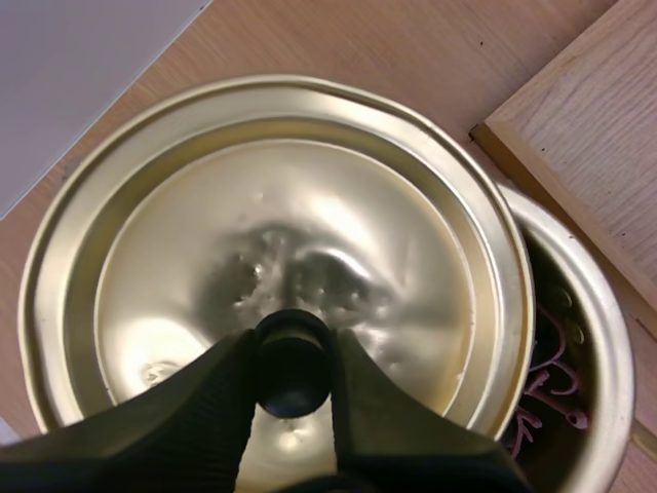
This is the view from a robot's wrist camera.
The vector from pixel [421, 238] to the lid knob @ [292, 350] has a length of 5.6cm.
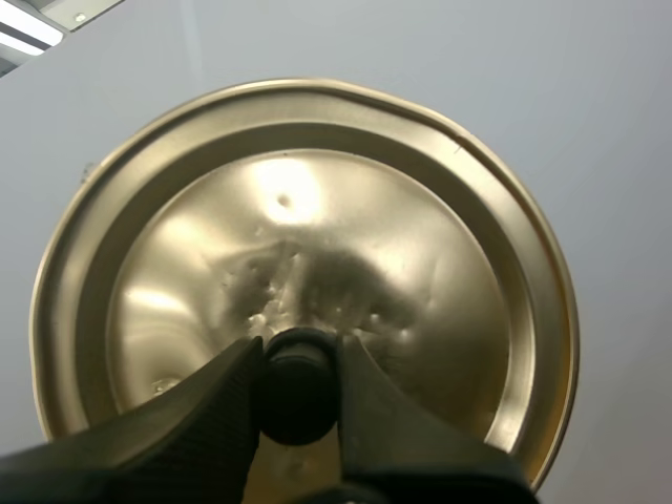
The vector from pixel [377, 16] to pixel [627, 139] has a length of 24.8cm.
